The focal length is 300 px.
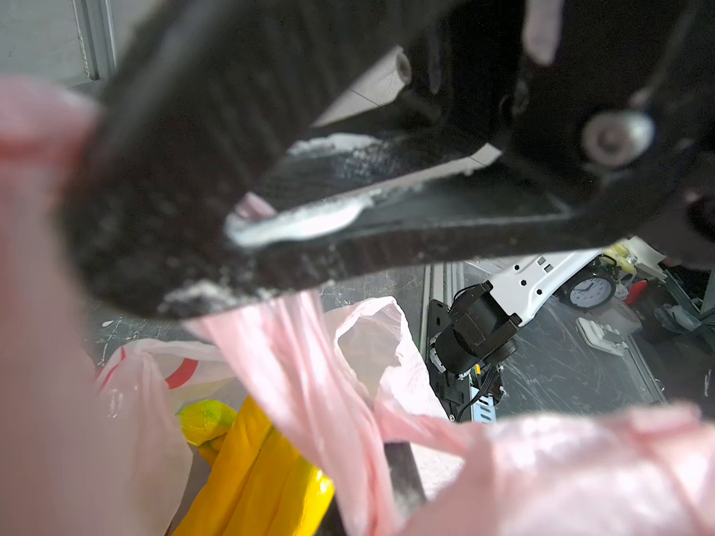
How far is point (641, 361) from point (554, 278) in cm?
60.4

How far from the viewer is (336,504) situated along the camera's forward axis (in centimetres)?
7.5

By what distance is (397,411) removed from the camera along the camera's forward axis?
130 mm

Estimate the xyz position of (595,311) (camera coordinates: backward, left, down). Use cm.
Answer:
(-68.8, -57.9, 9.8)

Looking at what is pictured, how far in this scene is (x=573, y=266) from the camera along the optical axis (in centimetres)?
31.6

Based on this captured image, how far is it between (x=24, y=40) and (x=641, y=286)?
1.296 m

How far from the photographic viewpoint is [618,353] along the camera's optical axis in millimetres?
652

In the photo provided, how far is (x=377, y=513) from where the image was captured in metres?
0.080

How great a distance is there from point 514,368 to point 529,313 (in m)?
0.226

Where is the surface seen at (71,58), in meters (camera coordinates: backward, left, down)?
(-0.569, 0.517, -0.357)

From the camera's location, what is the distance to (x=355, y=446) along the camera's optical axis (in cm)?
7.6

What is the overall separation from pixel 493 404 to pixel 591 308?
44.6 centimetres

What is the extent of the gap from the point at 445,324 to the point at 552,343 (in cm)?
26.6

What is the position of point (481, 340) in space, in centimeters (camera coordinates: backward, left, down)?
(-36.4, -15.6, 8.3)

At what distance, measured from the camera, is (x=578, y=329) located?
652 mm

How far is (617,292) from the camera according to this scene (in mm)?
678

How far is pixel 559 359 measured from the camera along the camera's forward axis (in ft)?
1.857
